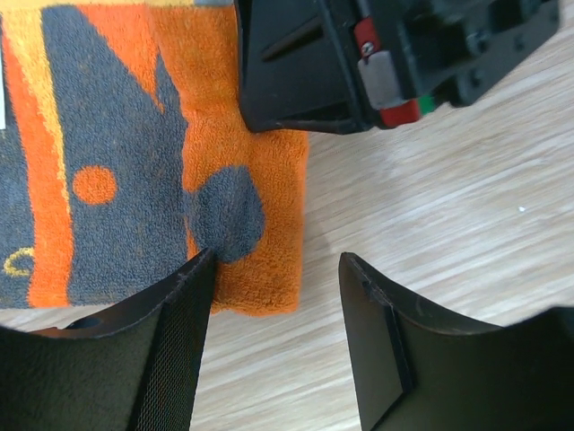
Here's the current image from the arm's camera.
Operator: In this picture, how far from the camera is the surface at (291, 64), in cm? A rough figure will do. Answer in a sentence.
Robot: The range from the camera to the surface at (291, 64) is 10 centimetres.
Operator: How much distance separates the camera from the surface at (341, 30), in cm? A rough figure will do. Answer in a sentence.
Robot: The distance between the lens and the surface at (341, 30) is 6 centimetres.
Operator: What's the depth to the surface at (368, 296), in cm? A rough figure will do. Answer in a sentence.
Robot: The camera is separated from the surface at (368, 296) by 10 centimetres.
